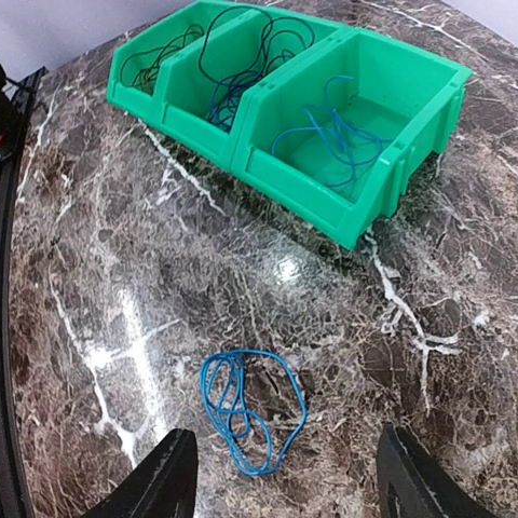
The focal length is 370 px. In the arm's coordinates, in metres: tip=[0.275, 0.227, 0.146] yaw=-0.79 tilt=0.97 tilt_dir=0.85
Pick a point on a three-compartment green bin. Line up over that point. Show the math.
Three-compartment green bin: pixel (399, 92)
Going straight down, the gripper lands at: (311, 450)
Error right in the image ≈ 0.099 m
Error up in the image ≈ 0.293 m
Image right, in the arm's axes = (cos(yaw), sin(yaw)) = (cos(-0.79), sin(-0.79)) = (0.704, -0.710)
Image up, in the arm's axes = (-sin(yaw), cos(yaw)) = (0.710, 0.704)
Move = error right * image right + error up * image up = 0.099 * (0.704, -0.710) + 0.293 * (0.710, 0.704) = (0.278, 0.136) m
New position = tip + move = (0.275, 0.227) + (0.278, 0.136) = (0.553, 0.363) m
Distance to move = sqrt(0.278^2 + 0.136^2) = 0.309 m
Lined up to begin with (within 0.02 m)? 0.309 >= 0.02, so no
